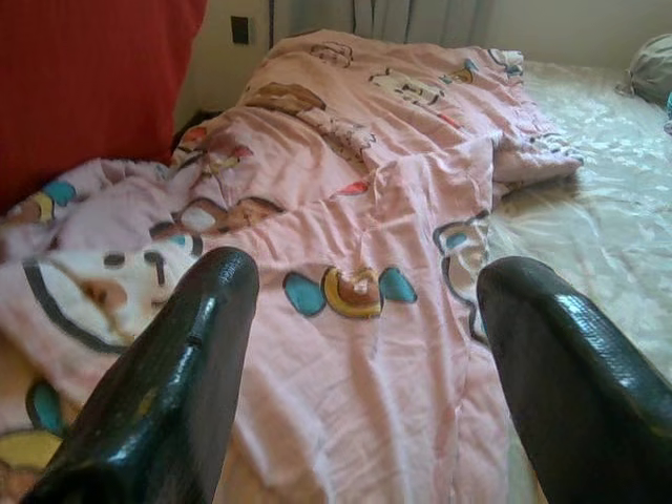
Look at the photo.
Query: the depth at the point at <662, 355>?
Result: It's about 18.2 in away.
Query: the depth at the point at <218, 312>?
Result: It's about 2.9 in away.
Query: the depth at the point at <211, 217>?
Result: It's about 21.4 in away.
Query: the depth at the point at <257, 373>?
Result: It's about 12.9 in away.
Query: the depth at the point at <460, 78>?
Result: It's about 43.1 in away.
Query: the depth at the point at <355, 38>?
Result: It's about 46.5 in away.
